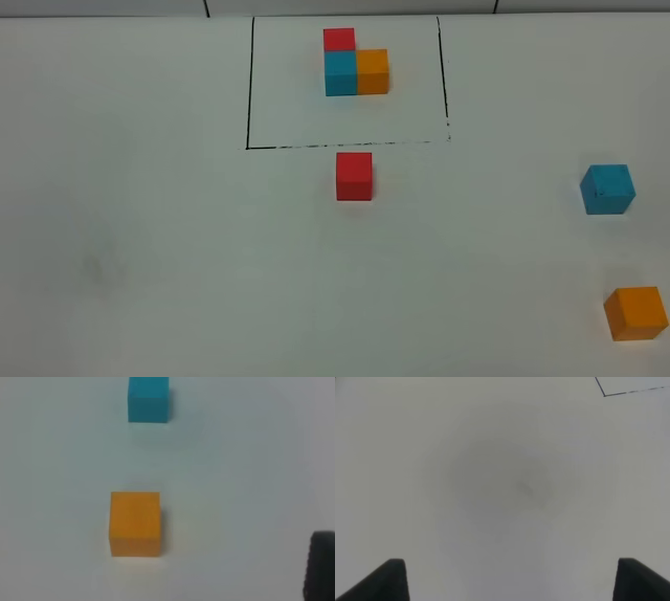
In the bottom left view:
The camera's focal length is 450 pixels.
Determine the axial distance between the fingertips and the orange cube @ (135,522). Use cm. 17.4 cm
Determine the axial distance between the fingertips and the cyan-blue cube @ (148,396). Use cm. 27.4 cm
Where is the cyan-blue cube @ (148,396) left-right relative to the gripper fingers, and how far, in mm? right by 24 mm
